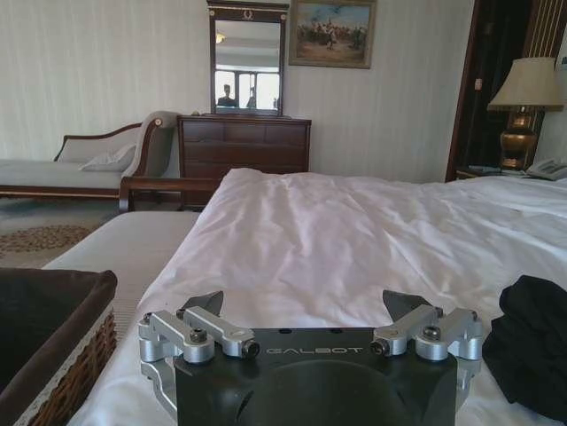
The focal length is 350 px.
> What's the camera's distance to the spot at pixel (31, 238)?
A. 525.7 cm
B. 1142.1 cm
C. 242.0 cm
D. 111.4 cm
C
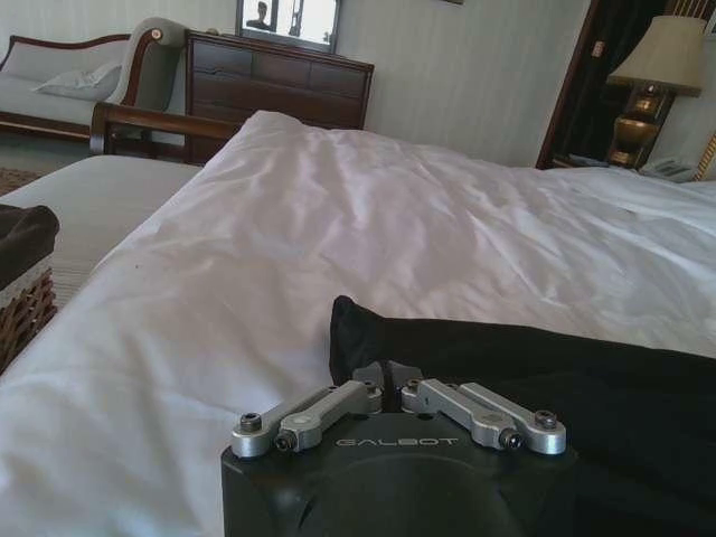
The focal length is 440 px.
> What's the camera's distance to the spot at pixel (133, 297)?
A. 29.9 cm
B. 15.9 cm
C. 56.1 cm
A
